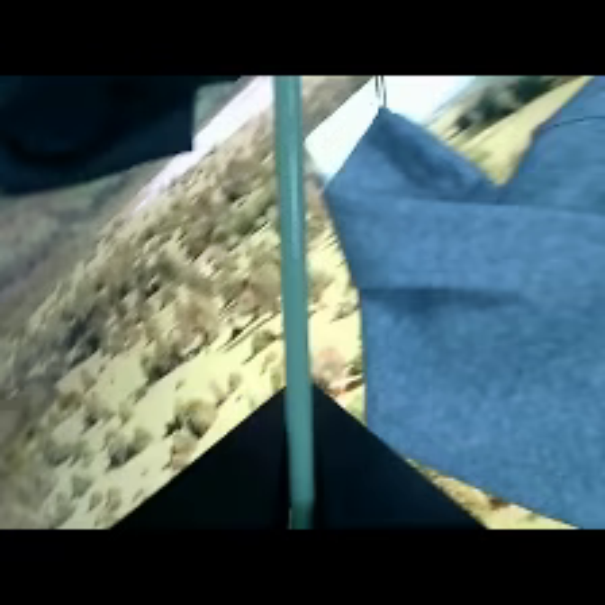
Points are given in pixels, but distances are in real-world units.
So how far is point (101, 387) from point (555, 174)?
31 cm.
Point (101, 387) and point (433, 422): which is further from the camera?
Point (101, 387).
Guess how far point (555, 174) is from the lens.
34 cm.
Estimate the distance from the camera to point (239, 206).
42 cm.
